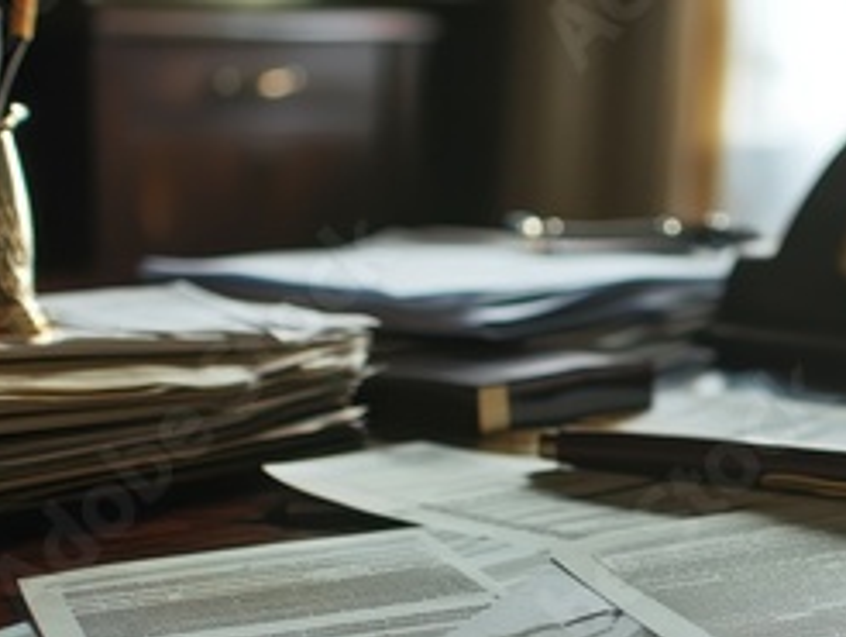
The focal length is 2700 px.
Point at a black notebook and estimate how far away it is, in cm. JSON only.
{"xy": [500, 390], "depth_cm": 118.2}
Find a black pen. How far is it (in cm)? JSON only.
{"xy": [737, 463], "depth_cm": 108.3}
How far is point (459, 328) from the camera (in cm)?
125.8
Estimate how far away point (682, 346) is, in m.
1.409
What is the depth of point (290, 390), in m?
1.122
